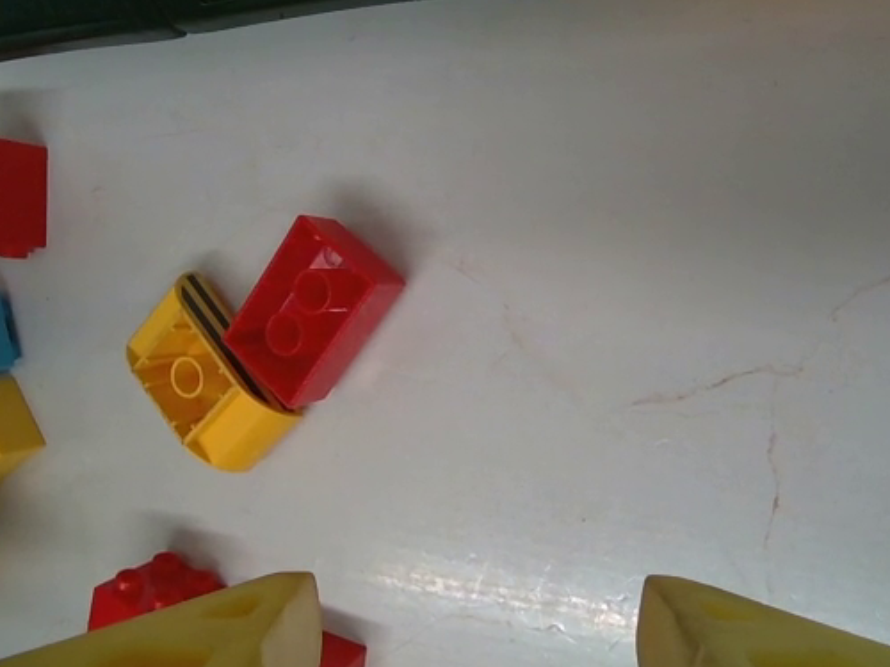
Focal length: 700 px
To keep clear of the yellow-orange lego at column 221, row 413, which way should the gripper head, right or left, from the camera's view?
Right.
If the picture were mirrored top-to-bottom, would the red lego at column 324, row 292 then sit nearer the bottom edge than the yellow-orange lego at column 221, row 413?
Yes.
